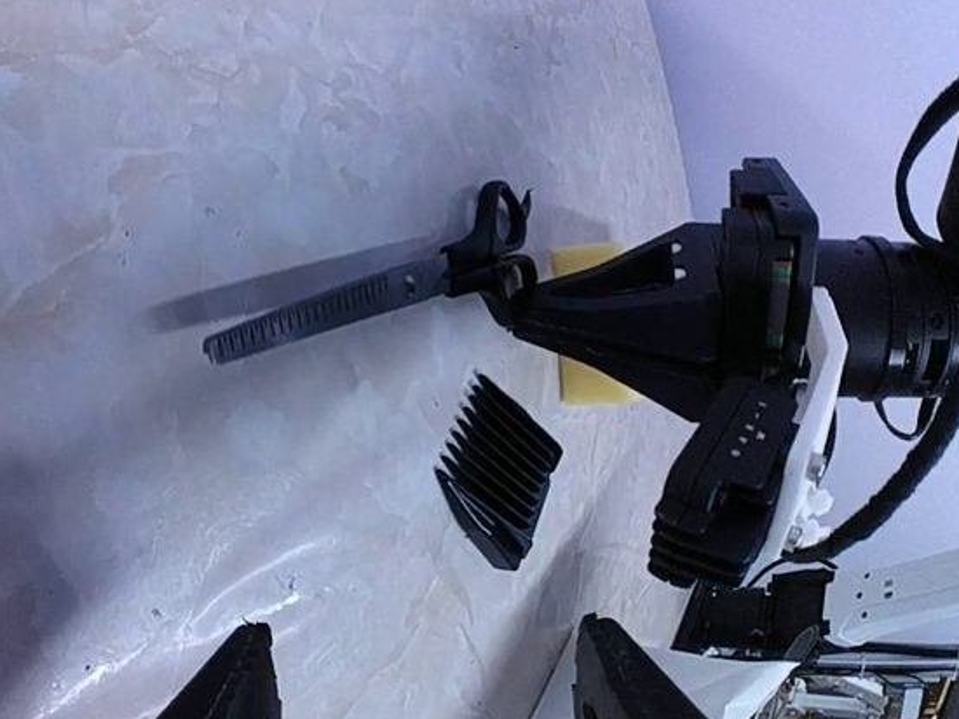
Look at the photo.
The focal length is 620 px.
How far away does the small black comb guard at x=499, y=459 sit from the point where this was shot? (Unit: centimetres) Round it. Tell me briefly. Answer: I'd say 21 centimeters.
Estimate the vertical offset, in the tool frame, from the end-effector axis to the scissors. (Unit: centimetres) Round it. Tell me briefly. Answer: A correction of 2 centimeters up.
Sideways adjustment for the scissors? (Unit: centimetres) Round it. Tell me briefly. Answer: Best guess: 2 centimeters to the right.
How far to the side of the end effector does the small black comb guard at x=499, y=459 lie? (Unit: centimetres) Round it. Tell me briefly. Answer: Should be 3 centimeters to the right.
Along the approach vector, what's the offset from the TCP to the scissors? (Unit: centimetres) Round it. Tell me briefly. Answer: 13 centimeters ahead.
